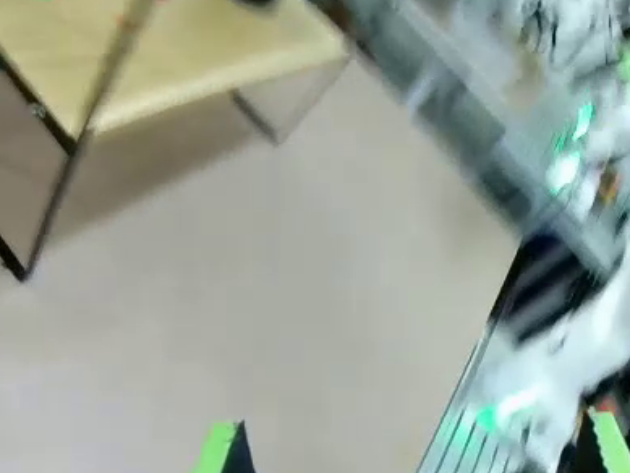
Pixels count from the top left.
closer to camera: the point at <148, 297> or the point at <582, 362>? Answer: the point at <148, 297>
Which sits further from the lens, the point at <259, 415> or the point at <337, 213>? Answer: the point at <337, 213>
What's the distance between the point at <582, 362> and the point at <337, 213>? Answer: 47 cm
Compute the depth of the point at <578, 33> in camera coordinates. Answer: 276 cm
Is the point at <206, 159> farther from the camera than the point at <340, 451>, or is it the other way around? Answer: the point at <206, 159>
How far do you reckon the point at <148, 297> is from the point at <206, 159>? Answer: 21 cm
